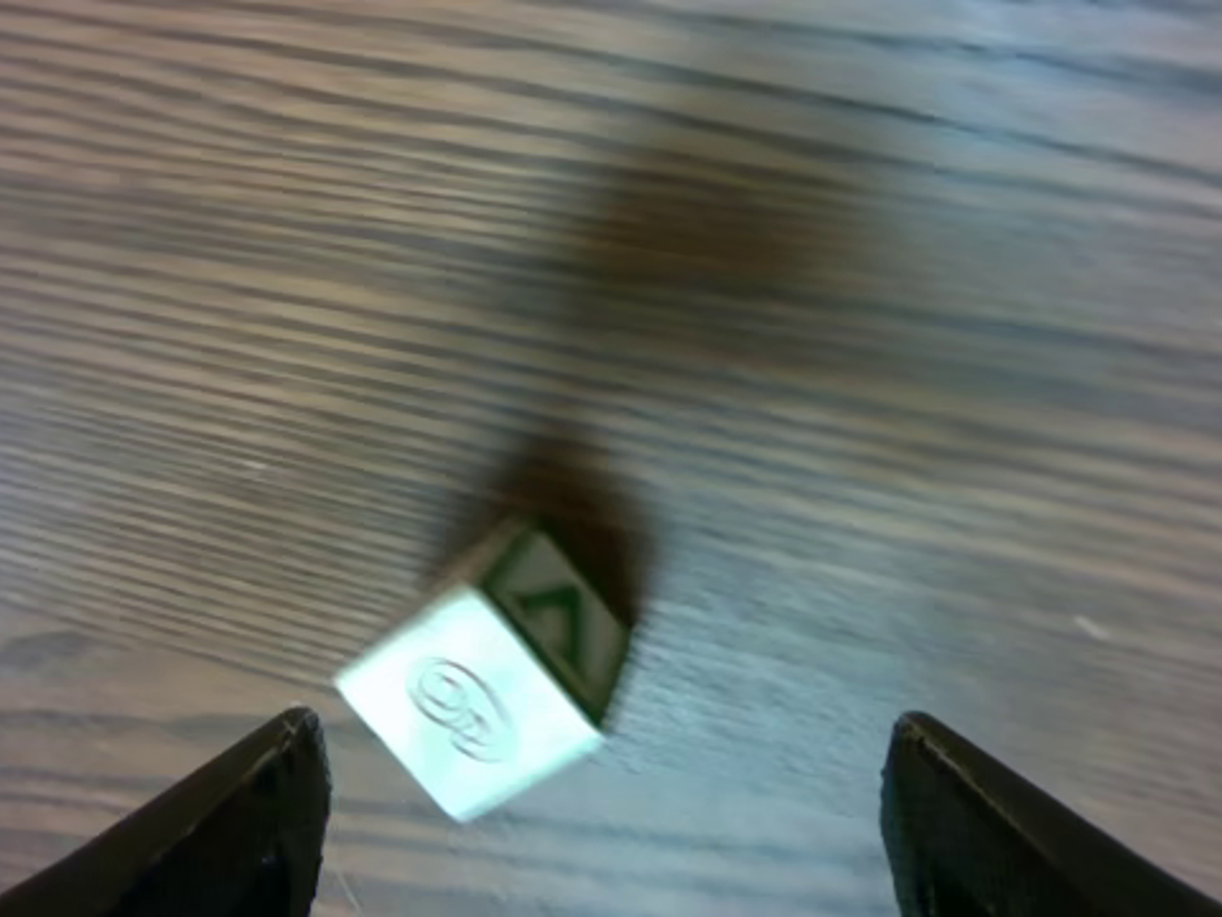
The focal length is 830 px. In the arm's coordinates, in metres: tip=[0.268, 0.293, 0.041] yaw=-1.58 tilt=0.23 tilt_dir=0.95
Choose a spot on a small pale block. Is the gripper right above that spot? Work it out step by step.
Small pale block: pixel (487, 668)
Where the gripper would land: (656, 580)
Error right in the image ≈ -0.020 m
Error up in the image ≈ -0.001 m
Image right, in the arm's axes = (cos(yaw), sin(yaw)) = (cos(-1.58), sin(-1.58)) = (-0.009, -1.000)
Image up, in the arm's axes = (-sin(yaw), cos(yaw)) = (1.000, -0.009)
Move = error right × image right + error up × image up = -0.020 × (-0.009, -1.000) + (-0.001) × (1.000, -0.009) = (-0.001, 0.020) m
Target = tip + move = (0.268, 0.293) + (-0.001, 0.020) = (0.267, 0.313) m
Length of the move = √((-0.001)² + 0.020²) = 0.02002 m
Lined up (within 0.02 m)? 0.02002 ≥ 0.02, so no
